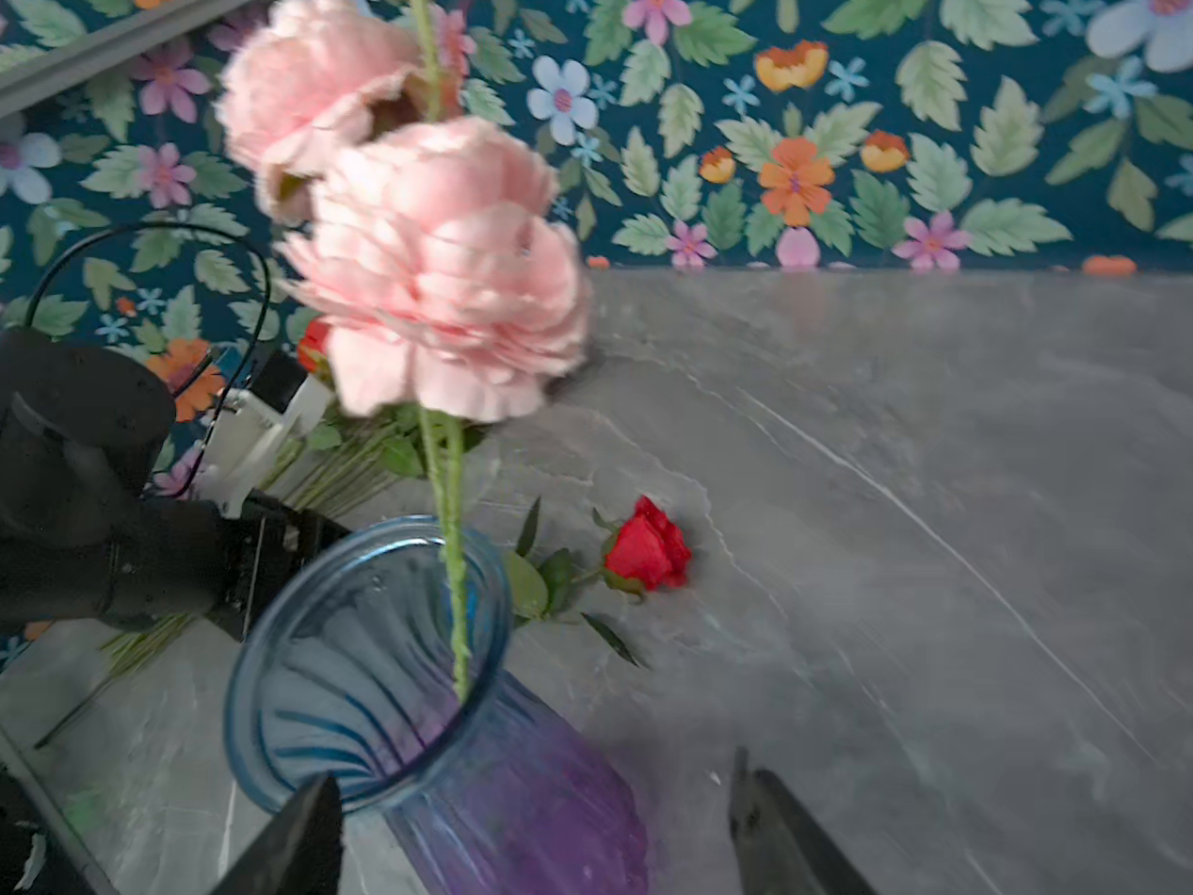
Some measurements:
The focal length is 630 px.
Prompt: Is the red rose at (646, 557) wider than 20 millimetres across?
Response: Yes.

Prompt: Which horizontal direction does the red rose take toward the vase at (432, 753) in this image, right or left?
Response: Left.

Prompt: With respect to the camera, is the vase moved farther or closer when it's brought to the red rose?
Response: Farther.

